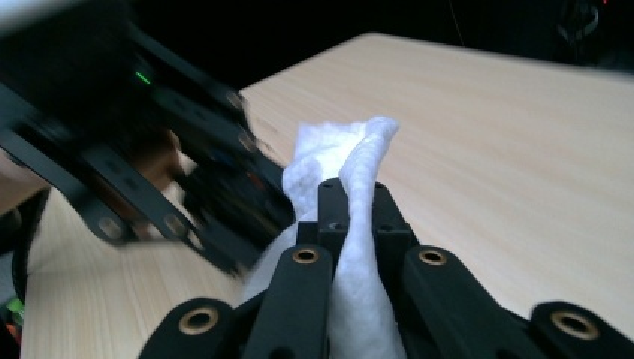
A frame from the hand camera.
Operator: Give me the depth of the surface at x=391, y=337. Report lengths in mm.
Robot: 67 mm
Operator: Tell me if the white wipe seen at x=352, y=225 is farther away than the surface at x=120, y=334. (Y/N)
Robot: N
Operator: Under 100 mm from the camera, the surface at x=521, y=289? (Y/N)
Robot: N
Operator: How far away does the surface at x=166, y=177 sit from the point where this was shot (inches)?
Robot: 7.1 in
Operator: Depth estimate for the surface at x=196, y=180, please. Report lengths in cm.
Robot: 15.4 cm
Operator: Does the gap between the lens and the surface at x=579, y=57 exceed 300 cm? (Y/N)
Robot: N
